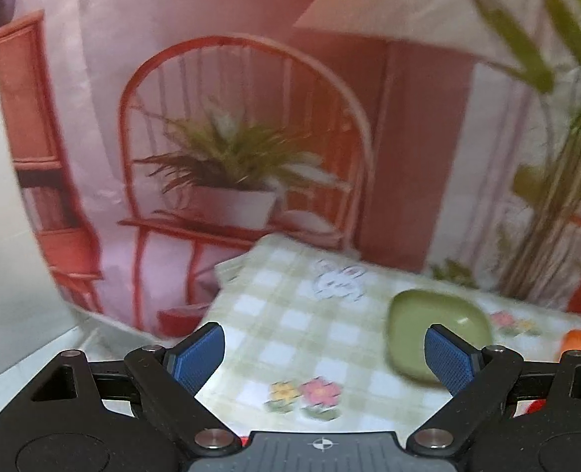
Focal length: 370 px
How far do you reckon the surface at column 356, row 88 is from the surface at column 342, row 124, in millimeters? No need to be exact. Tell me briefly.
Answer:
About 56 mm.
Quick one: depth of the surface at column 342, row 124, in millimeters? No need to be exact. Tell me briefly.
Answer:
Maybe 480 mm.
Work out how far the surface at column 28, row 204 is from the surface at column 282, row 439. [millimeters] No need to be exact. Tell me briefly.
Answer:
They're about 865 mm apart.
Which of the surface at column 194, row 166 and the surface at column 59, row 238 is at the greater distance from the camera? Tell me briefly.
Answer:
Farther: the surface at column 59, row 238
